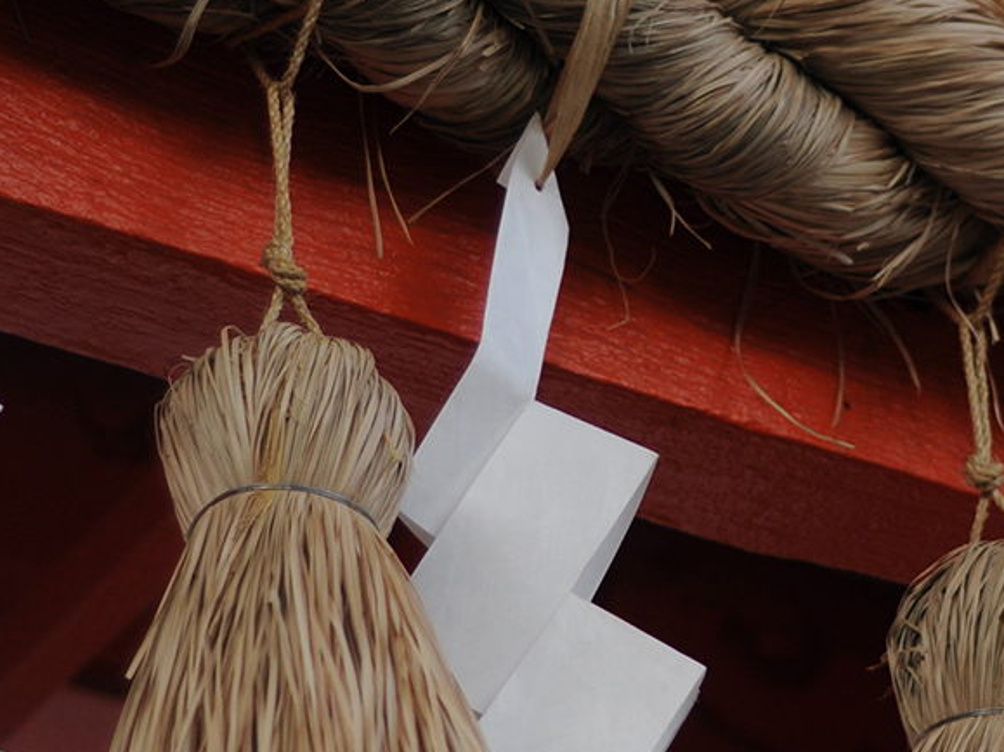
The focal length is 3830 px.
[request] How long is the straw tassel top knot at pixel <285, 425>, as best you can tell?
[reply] 10 centimetres
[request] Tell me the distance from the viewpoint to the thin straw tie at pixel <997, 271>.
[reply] 161 centimetres
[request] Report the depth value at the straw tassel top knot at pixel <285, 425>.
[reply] 143 centimetres
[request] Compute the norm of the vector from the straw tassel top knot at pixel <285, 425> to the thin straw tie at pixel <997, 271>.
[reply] 33 centimetres
